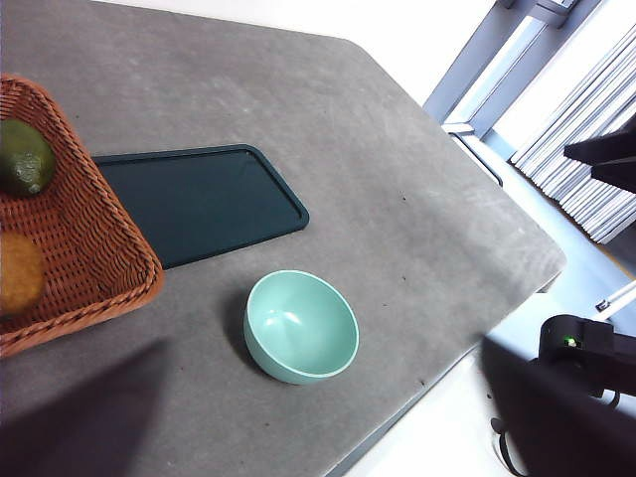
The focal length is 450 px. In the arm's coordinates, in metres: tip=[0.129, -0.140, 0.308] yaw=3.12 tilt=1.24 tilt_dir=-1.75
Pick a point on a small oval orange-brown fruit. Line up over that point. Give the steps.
Small oval orange-brown fruit: at (21, 255)
Where the gripper would land: below the picture
Offset right in the picture: about -0.157 m
Offset up in the picture: about 0.181 m
Picture right, in the arm's axes = (cos(yaw), sin(yaw)) = (cos(3.12), sin(3.12)) = (-1.000, 0.022)
Picture up, in the arm's axes = (-sin(yaw), cos(yaw)) = (-0.022, -1.000)
Move = offset right * picture right + offset up * picture up = -0.157 * (-1.000, 0.022) + 0.181 * (-0.022, -1.000) = (0.153, -0.184) m
New position = tip + move = (0.129, -0.140) + (0.153, -0.184) = (0.282, -0.324) m
Length of the move = sqrt(0.153^2 + (-0.184)^2) = 0.239 m
Lined up to begin with (within 0.02 m)? 0.239 >= 0.02, so no
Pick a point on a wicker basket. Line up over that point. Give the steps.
Wicker basket: at (102, 272)
Where the gripper would land: below the picture
Offset right in the picture: about -0.106 m
Offset up in the picture: about 0.217 m
Picture right, in the arm's axes = (cos(yaw), sin(yaw)) = (cos(3.12), sin(3.12)) = (-1.000, 0.022)
Picture up, in the arm's axes = (-sin(yaw), cos(yaw)) = (-0.022, -1.000)
Move = offset right * picture right + offset up * picture up = -0.106 * (-1.000, 0.022) + 0.217 * (-0.022, -1.000) = (0.101, -0.219) m
New position = tip + move = (0.129, -0.140) + (0.101, -0.219) = (0.230, -0.359) m
Length of the move = sqrt(0.101^2 + (-0.219)^2) = 0.241 m
Lined up to begin with (within 0.02 m)? 0.241 >= 0.02, so no
